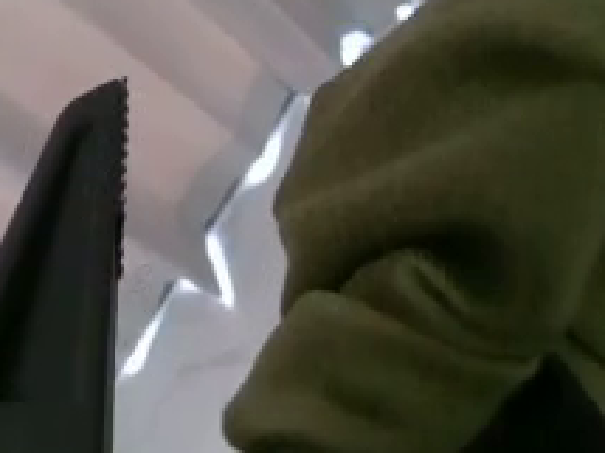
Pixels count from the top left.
What's the range from the camera to the surface at <4, 150>, in centimeters? Just the number.
122
What's the range from the camera to the surface at <12, 66>, in centimeters? Just the number.
119
What's the range from the camera to the surface at <192, 189>, in centimeters? Just the number.
154
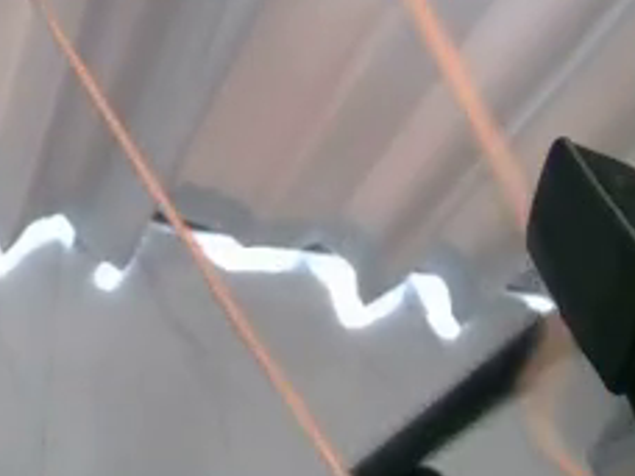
What's the range from the camera to the surface at <271, 324>, in centimeters? Just the number.
148
What's the range from the camera to the surface at <313, 96>, in centimeters? Just the number.
122
What's the range from the camera to the surface at <591, 455>, in centimeters? Just the number.
164
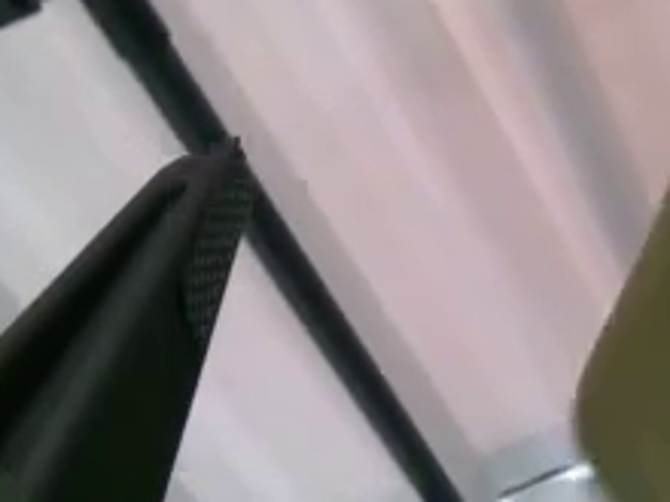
What's the range from the camera to the surface at <653, 114>, in centimeters? Just the number.
122
What's the range from the camera to the surface at <239, 339>, in centimeters? Just the number.
138
What's the range from the camera to the surface at <89, 196>, in centimeters? Just the number.
124
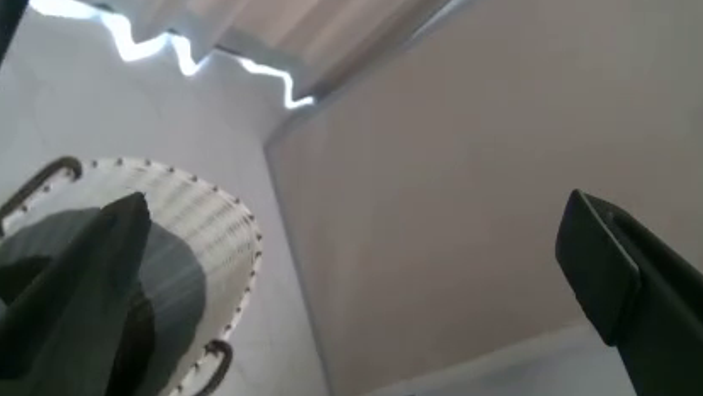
What's the range from the camera to the surface at <231, 80>, in centimeters? Just the number.
170
What's the range from the camera to the surface at <399, 248>, in centimeters? Just the number.
136
What's the range from the camera to the surface at <257, 242>, in centimeters? Just the number.
89
